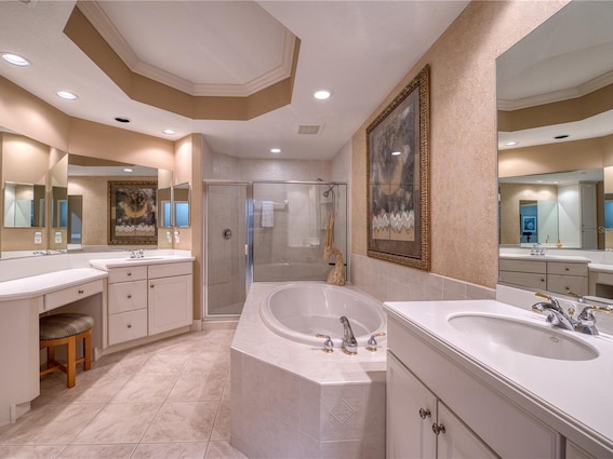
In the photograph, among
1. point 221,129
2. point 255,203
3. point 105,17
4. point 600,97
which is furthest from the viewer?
point 255,203

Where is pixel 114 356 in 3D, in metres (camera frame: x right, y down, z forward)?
(-1.78, 1.17, 2.37)

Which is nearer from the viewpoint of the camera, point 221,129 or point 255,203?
point 221,129

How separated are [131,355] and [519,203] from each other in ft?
10.1

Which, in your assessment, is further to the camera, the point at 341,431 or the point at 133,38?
the point at 133,38

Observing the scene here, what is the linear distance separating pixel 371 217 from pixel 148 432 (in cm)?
222

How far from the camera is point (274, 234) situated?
11.5 ft

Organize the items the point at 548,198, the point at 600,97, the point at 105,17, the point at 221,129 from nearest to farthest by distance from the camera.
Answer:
the point at 600,97, the point at 548,198, the point at 105,17, the point at 221,129

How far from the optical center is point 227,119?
2634 mm

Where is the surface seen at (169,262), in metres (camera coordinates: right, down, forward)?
(-1.44, 0.35, 2.72)

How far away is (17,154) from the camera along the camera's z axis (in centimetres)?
197

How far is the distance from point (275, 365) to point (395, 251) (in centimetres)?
125

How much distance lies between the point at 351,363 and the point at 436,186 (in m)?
1.09

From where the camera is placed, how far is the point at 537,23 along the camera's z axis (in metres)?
1.07

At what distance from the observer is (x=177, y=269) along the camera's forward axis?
2.80 metres

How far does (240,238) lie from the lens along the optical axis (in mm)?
3540

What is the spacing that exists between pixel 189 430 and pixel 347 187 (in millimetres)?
2632

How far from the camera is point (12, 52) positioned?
1.60 metres

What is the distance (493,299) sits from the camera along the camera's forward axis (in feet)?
4.01

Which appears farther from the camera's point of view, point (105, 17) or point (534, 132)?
point (105, 17)

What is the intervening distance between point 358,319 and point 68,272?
263cm

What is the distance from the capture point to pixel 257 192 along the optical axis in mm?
3365

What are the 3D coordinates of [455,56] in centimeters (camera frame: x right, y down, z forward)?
(77, -90, 145)
